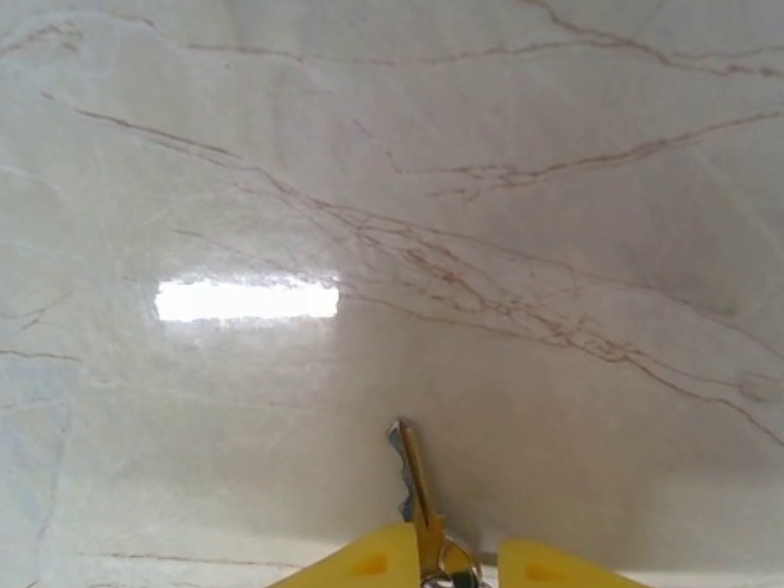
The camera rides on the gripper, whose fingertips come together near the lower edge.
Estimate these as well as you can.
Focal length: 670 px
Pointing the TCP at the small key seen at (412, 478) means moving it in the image up.
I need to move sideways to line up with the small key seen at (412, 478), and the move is 0.007 metres left.
